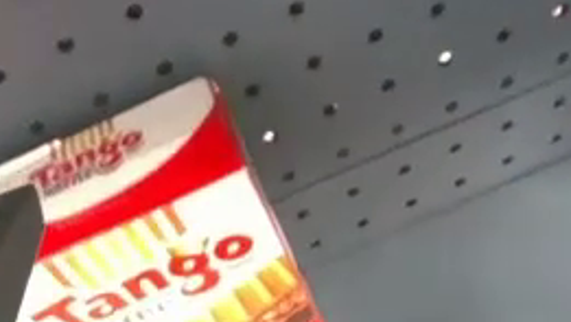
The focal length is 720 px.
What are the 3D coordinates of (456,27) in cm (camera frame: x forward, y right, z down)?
(28.0, 6.4, -4.9)

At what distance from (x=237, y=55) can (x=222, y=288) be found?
8.2 centimetres

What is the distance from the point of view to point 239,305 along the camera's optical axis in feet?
0.872

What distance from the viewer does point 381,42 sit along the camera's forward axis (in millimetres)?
275

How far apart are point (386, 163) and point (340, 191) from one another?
0.024 metres

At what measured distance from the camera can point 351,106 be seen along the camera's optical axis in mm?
291

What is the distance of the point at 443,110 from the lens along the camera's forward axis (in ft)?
1.008

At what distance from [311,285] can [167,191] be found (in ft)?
0.484

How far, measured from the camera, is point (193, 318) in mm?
261

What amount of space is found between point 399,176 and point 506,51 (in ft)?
0.226

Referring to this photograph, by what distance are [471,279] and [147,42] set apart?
18.1 cm

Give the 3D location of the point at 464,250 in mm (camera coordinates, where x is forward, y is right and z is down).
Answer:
(337, 85, 43)

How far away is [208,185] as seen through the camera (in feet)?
0.706

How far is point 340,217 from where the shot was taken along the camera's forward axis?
33.4 centimetres

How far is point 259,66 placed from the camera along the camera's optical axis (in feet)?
0.868

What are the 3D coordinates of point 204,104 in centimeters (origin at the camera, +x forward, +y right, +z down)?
(23.7, -2.6, -1.8)

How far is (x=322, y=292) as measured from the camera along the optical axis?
13.47 inches

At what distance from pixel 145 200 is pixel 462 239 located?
180 mm
